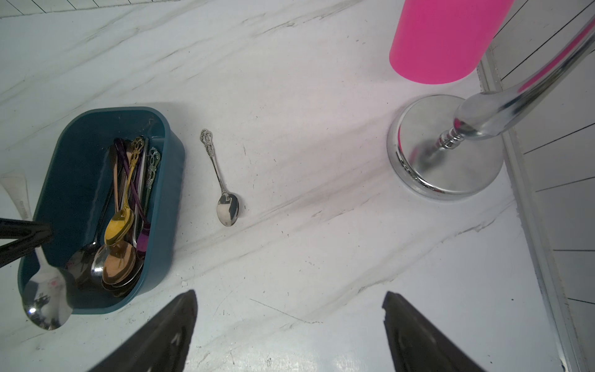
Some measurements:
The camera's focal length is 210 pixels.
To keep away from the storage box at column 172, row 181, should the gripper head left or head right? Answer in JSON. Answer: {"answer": "right"}
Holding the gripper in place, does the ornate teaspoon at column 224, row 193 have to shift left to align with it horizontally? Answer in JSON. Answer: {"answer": false}
